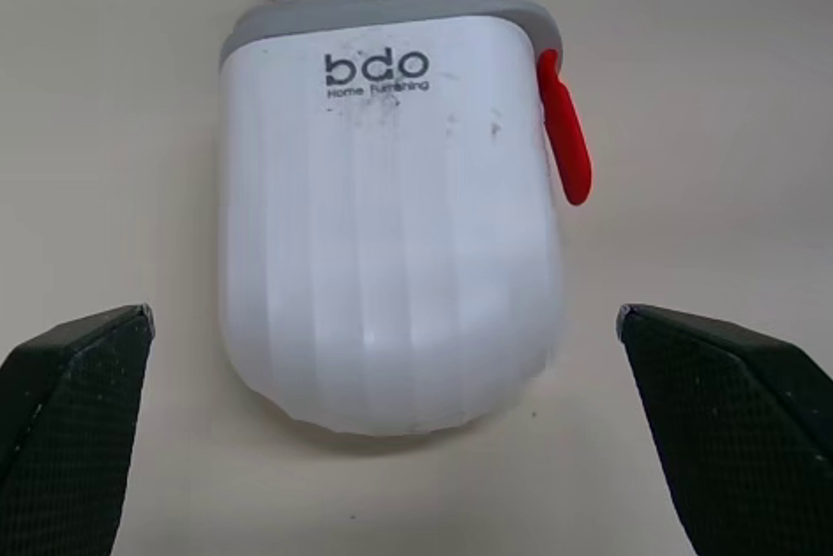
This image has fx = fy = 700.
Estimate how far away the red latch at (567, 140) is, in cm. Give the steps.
Actual size: about 3.1 cm
Edge pixels: (543, 55), (584, 200)
Size in the image = sqrt((584 - 543)^2 + (200 - 55)^2) = 151 px
Distance from the camera = focal length * actual size / size in the image = 700 * 3.1 / 151 = 14.4 cm
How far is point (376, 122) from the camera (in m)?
0.125
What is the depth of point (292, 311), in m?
0.116
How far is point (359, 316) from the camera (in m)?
0.114
